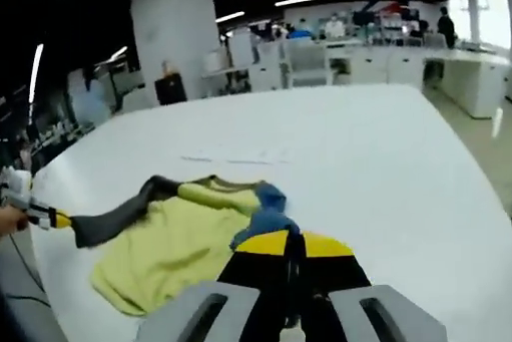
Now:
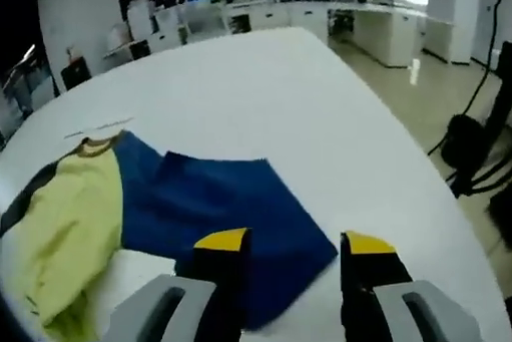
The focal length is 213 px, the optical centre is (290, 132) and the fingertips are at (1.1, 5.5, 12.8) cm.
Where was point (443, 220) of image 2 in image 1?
[504, 277]
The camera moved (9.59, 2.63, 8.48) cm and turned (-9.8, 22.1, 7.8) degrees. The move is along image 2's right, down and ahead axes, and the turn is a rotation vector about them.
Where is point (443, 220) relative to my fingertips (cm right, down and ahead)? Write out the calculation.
In image 1: (504, 277)
Lens distortion: too large to triangulate
Depth: about 14.8 cm
Right of the camera: about 14.2 cm
Down from the camera: about 8.1 cm
From the fingertips = (right, down, depth) - fingertips = (14.2, 8.1, 14.8) - (1.1, 5.5, 12.8) = (13.1, 2.6, 2.0) cm
Would the fingertips close on that exact spot? no
